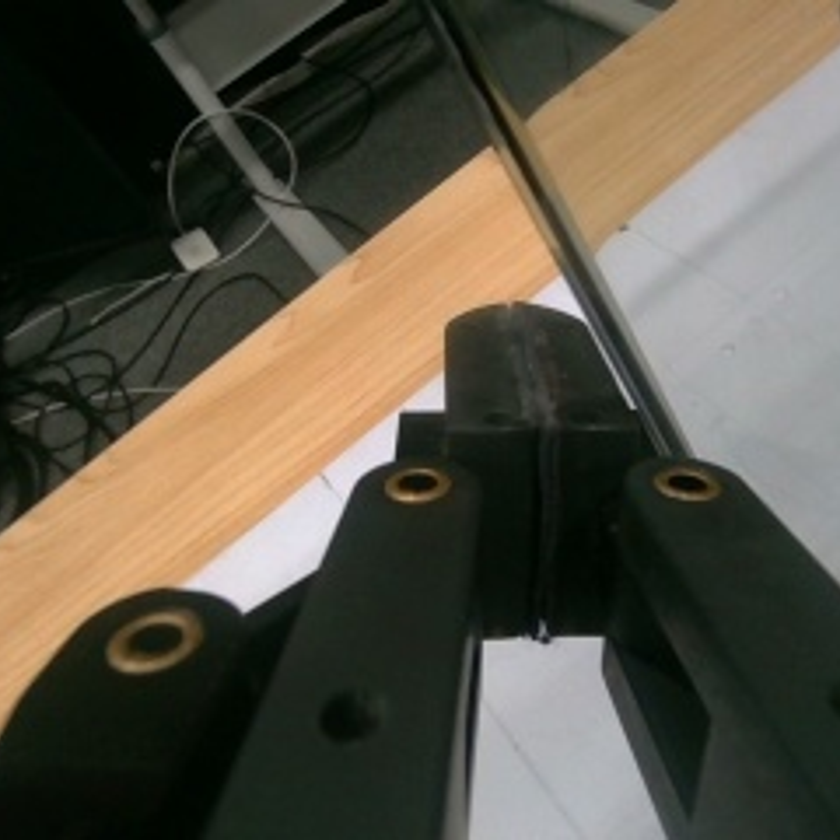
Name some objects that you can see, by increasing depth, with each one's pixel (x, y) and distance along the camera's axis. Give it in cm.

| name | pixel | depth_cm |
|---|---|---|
| black cable | [71, 390] | 144.4 |
| metal rod | [285, 211] | 147.2 |
| white plastic adapter | [194, 250] | 149.1 |
| black cable | [236, 190] | 158.8 |

